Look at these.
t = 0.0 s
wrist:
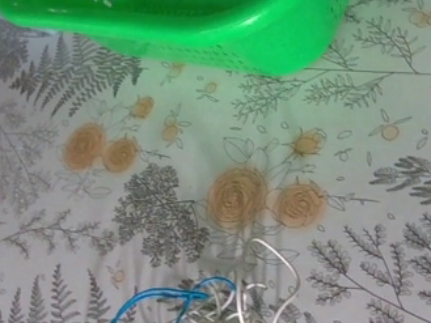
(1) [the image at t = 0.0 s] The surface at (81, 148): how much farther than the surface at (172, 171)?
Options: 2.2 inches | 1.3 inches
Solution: 2.2 inches
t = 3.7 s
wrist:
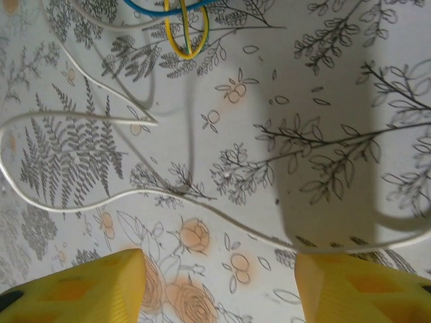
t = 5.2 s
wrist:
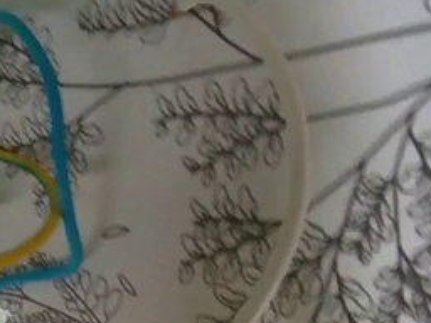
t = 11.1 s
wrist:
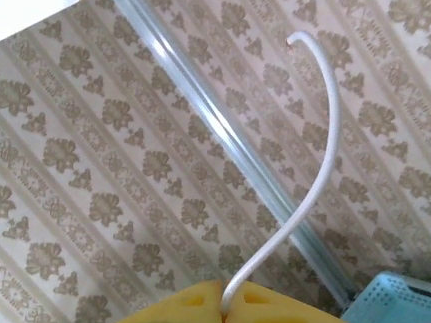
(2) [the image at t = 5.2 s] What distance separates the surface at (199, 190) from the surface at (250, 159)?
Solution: 0.3 inches
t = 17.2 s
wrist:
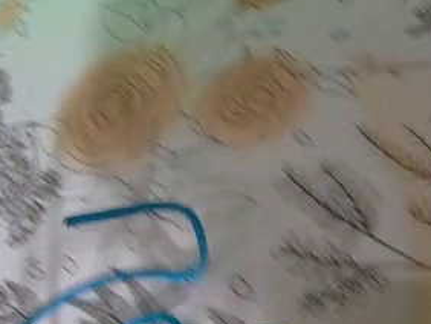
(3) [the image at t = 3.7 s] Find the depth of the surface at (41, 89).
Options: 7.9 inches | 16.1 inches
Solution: 7.9 inches
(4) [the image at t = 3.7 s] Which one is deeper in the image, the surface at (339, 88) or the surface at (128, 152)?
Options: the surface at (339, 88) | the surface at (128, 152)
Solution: the surface at (128, 152)
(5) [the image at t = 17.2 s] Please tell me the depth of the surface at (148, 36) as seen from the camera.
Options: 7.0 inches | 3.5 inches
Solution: 7.0 inches
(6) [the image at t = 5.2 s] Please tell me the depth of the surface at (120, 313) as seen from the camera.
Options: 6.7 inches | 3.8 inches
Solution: 3.8 inches
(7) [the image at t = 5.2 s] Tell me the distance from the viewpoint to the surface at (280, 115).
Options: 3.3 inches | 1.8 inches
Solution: 3.3 inches
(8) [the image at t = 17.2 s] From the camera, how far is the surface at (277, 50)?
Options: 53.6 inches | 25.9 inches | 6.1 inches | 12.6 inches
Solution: 6.1 inches
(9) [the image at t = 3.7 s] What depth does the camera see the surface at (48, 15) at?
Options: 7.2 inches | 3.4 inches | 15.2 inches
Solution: 7.2 inches
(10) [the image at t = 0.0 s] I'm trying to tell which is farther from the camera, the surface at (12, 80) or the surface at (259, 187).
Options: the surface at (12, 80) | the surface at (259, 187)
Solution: the surface at (12, 80)
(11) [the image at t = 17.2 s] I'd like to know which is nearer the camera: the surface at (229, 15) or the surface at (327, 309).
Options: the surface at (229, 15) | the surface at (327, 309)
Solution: the surface at (327, 309)
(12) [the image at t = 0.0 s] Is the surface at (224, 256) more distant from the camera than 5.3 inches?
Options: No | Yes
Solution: Yes
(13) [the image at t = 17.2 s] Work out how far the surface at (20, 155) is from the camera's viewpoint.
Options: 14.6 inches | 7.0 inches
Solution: 7.0 inches
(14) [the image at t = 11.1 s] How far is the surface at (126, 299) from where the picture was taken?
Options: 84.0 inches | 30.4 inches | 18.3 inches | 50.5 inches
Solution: 30.4 inches
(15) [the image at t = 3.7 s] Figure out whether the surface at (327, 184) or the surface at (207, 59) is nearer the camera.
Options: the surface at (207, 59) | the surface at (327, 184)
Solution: the surface at (327, 184)
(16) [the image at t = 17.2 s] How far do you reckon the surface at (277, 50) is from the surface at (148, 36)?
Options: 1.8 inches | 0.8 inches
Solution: 1.8 inches
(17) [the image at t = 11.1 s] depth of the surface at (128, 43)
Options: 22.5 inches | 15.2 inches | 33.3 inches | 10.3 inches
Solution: 33.3 inches
